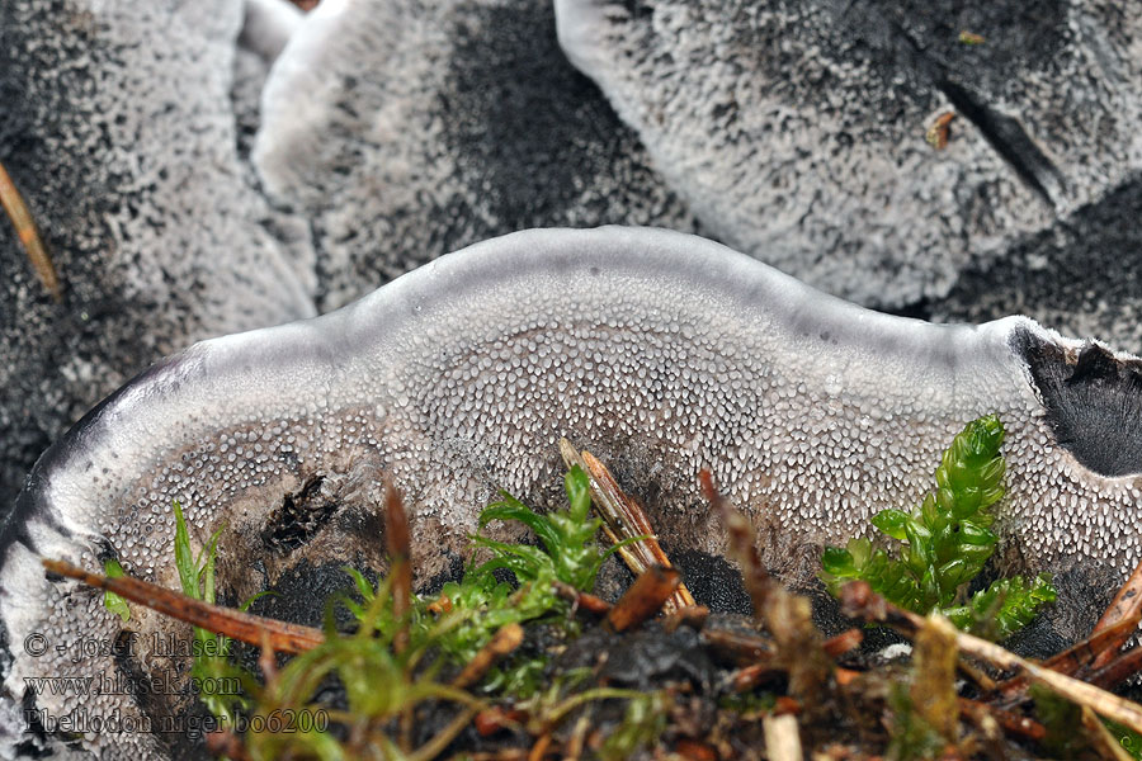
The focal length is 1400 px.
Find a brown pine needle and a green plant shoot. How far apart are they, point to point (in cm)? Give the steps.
Brown pine needle: at (201, 610), depth ≈ 6.5 cm
Green plant shoot: at (948, 544), depth ≈ 7.1 cm
Gap across the image ≈ 3.6 cm
Depth gap = 7.1 - 6.5 = 0.6 cm
Total distance = √(gap across the image² + depth gap²) = √(3.6² + 0.6²) = 3.6 cm
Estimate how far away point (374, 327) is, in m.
0.07
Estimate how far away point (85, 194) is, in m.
0.09
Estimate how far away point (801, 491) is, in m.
0.07
